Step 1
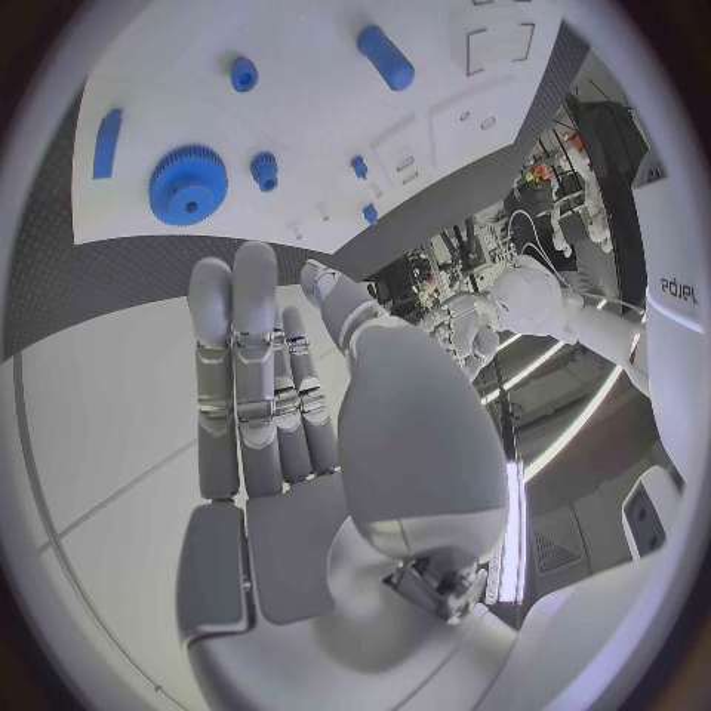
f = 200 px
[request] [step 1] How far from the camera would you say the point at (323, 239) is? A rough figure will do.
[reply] 33 centimeters
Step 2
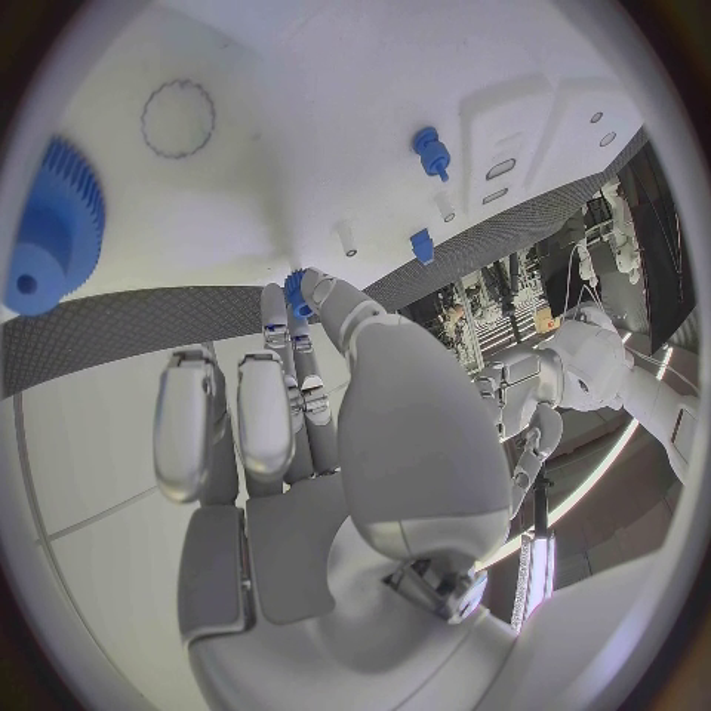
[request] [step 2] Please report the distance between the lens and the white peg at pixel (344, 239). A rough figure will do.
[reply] 13 centimeters
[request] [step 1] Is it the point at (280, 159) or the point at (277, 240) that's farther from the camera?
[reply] the point at (277, 240)
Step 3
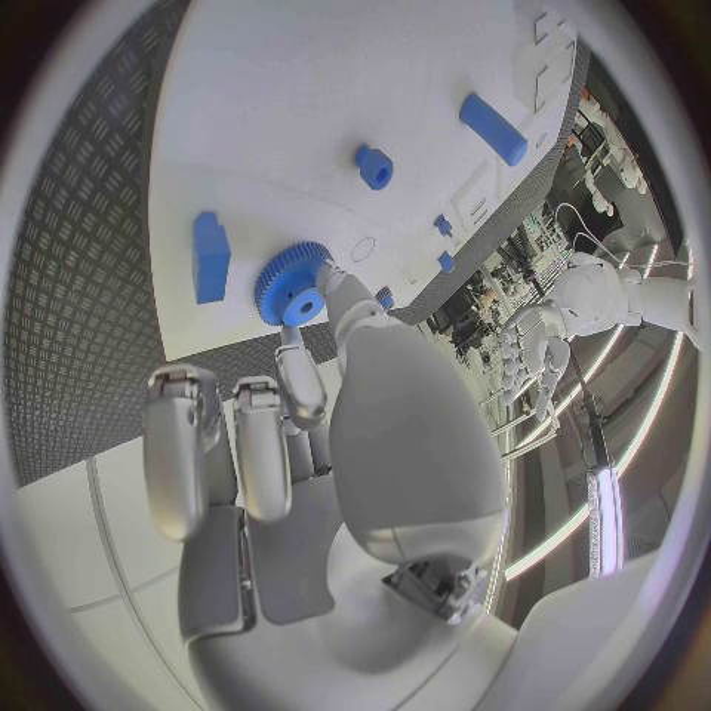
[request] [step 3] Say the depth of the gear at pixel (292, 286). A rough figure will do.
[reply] 12 centimeters
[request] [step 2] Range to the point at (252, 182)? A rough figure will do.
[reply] 7 centimeters
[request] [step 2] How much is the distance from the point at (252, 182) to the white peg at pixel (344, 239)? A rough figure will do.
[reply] 7 centimeters
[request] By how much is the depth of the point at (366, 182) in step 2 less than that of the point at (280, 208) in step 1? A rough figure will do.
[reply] 10 centimeters
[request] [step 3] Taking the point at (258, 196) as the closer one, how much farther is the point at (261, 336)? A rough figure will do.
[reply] 10 centimeters
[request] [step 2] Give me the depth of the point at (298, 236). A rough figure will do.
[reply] 12 centimeters
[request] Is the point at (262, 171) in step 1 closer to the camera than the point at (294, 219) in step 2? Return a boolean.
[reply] false
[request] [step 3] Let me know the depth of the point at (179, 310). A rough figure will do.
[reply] 9 centimeters
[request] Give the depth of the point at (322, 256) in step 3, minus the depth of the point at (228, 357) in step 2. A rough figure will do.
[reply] -63 centimeters
